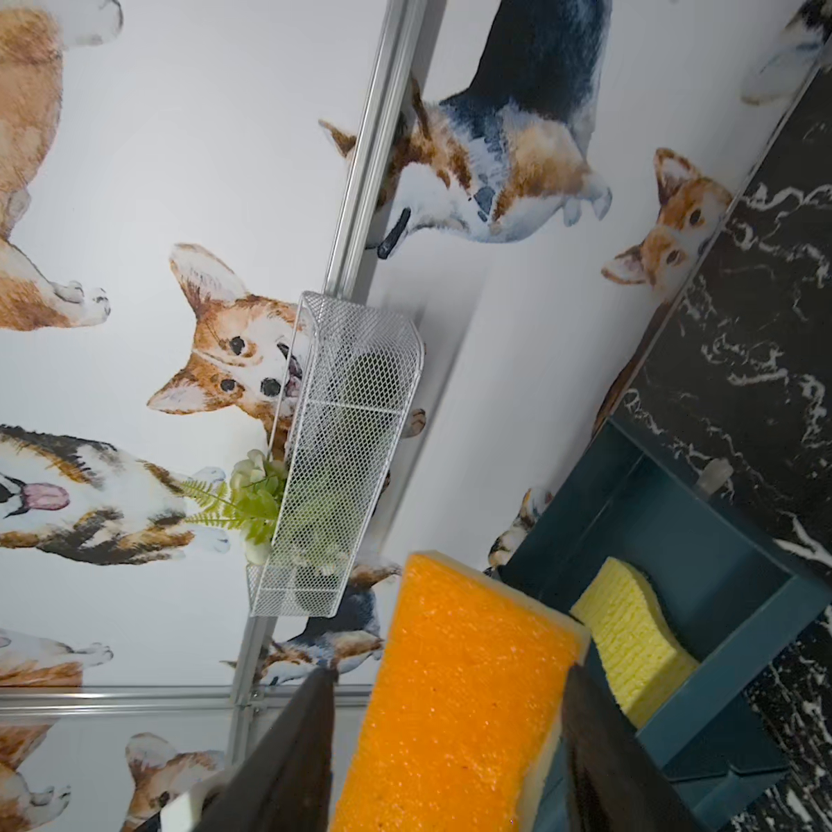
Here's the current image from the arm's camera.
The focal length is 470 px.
How far ahead of your fingertips is the yellow sponge, counting only the way the gripper faces? Reply in plain English. 17.5 cm or so.
sideways offset the yellow sponge vs gripper
Reply in plain English. I'd say 14.6 cm right.
